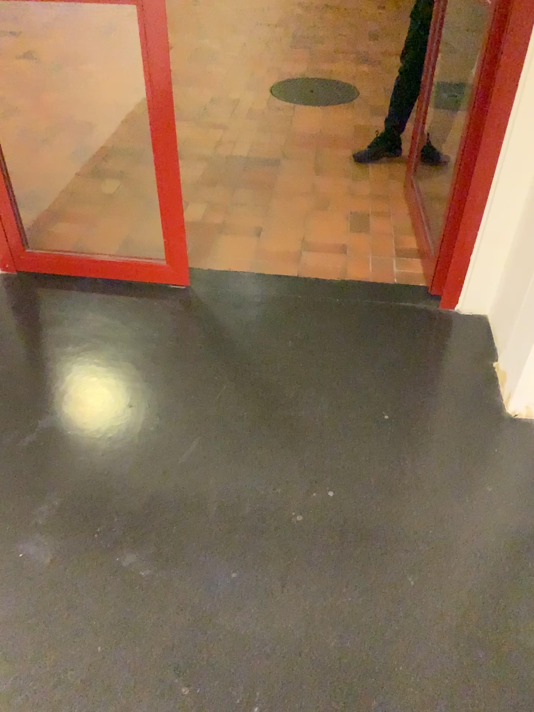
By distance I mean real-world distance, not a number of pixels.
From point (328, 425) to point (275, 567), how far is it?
20.3 inches

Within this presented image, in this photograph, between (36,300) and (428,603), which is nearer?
(428,603)

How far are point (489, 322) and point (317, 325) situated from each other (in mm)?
652

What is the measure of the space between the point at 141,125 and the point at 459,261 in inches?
104

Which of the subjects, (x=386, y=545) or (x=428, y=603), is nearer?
(x=428, y=603)

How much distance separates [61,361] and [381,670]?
1415 mm

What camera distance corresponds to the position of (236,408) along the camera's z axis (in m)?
1.92

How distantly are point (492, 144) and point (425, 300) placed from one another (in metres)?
0.68

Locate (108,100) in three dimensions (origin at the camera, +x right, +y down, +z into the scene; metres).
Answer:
(-1.15, -1.81, 4.31)

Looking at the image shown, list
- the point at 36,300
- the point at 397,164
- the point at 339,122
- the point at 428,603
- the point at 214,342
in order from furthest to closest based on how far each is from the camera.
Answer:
the point at 339,122 → the point at 397,164 → the point at 36,300 → the point at 214,342 → the point at 428,603

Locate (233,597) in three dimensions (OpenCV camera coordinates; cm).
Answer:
(-8, 60, 142)

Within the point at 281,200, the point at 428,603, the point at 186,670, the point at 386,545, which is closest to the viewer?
the point at 186,670

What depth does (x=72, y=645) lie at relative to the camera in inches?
52.5

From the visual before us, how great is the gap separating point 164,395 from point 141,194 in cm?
151

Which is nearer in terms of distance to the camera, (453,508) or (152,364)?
(453,508)

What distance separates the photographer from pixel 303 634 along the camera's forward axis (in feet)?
4.44

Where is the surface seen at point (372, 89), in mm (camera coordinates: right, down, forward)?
(860, -2087, 4754)

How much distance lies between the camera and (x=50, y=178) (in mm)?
3027

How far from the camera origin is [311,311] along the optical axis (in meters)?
2.32

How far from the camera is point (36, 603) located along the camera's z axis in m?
1.41

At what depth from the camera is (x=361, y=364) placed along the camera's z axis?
209 cm

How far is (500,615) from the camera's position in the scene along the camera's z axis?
140 cm

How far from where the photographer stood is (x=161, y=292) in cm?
242
